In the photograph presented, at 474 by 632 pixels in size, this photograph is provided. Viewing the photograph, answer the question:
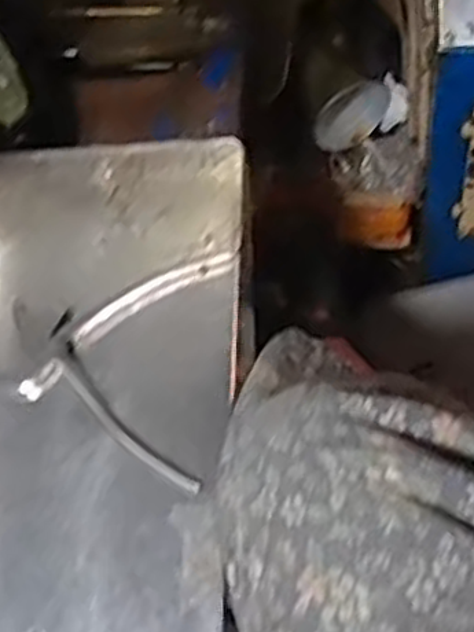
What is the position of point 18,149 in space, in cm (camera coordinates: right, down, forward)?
(-17.6, -13.6, 73.2)

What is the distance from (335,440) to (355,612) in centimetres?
8.3

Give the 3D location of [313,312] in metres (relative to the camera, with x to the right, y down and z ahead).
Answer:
(0.079, -0.005, 0.920)

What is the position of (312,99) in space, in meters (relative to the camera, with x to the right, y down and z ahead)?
(0.098, -0.283, 1.143)

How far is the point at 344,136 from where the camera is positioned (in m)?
1.180

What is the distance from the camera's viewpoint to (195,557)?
580mm

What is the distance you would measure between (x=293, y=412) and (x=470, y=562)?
125mm

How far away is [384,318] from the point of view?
1.287 m

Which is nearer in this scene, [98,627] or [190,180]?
[98,627]

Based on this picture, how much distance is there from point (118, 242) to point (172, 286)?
0.216 ft

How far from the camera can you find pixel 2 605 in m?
0.590

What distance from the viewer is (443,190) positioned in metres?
1.151

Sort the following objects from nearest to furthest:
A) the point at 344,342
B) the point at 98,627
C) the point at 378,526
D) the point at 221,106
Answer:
the point at 378,526 < the point at 98,627 < the point at 221,106 < the point at 344,342

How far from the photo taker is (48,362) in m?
0.645

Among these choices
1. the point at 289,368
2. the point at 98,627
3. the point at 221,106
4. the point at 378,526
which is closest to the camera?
the point at 378,526

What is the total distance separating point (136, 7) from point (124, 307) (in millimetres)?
453

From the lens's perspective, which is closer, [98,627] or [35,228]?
[98,627]

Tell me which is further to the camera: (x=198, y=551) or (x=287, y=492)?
(x=198, y=551)

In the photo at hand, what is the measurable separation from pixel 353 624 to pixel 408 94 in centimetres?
85.3

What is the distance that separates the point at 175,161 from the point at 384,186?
0.499 m

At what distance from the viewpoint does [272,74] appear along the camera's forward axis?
82.8 centimetres

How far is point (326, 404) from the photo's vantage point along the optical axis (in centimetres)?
51.1

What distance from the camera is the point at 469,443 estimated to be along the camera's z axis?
50.9 cm
